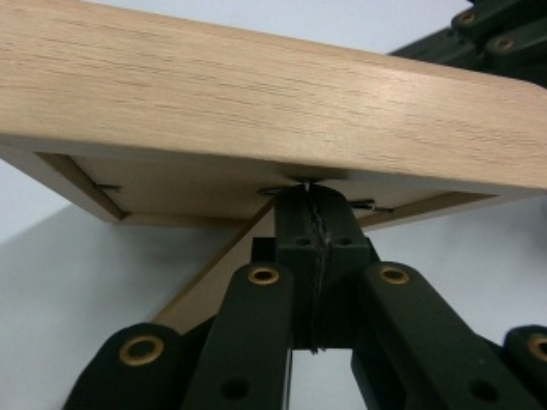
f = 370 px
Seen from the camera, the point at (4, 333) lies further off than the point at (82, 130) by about 7.6 cm.
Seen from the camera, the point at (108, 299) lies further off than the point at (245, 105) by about 8.3 cm.
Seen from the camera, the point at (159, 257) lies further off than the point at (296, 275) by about 9.5 cm.
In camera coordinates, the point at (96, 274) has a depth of 16.2 cm.
